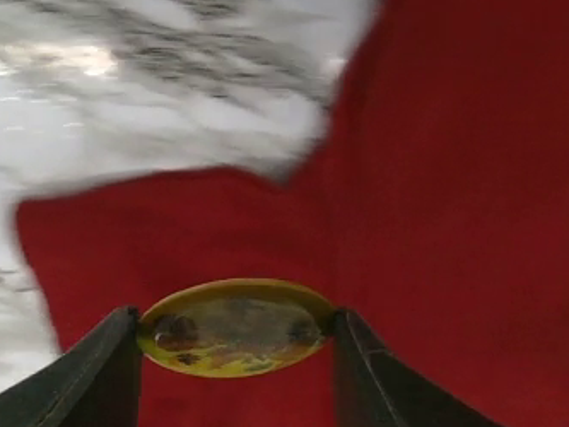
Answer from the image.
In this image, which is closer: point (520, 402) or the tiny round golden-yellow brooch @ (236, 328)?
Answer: the tiny round golden-yellow brooch @ (236, 328)
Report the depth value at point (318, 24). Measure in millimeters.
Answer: The camera is 202 mm from point (318, 24).
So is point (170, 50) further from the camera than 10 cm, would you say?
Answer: yes
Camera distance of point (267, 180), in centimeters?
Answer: Depth: 22.8 cm.
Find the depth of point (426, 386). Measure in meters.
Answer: Looks like 0.097 m.
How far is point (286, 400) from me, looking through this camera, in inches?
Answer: I'd estimate 11.2 in.
